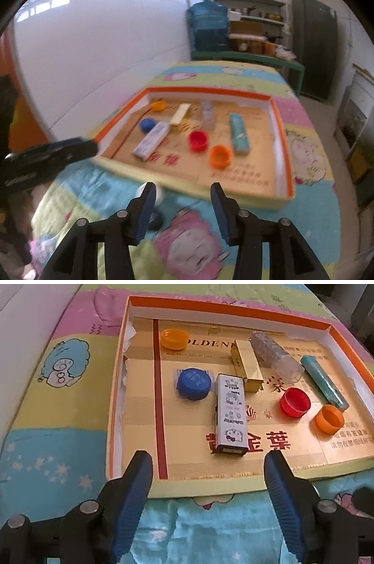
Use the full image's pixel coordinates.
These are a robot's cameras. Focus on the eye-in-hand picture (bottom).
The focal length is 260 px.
which one closer to camera, the quilt @ (213, 550) or the red cap @ (294, 402)? The quilt
What's the 3D distance the teal tube @ (324, 381) to the blue cap @ (194, 383) in centimetres? Roughly is fine. 16 cm
What's the camera's distance to the glossy gold box @ (247, 364) in centimetres? Roughly is fine. 26 cm
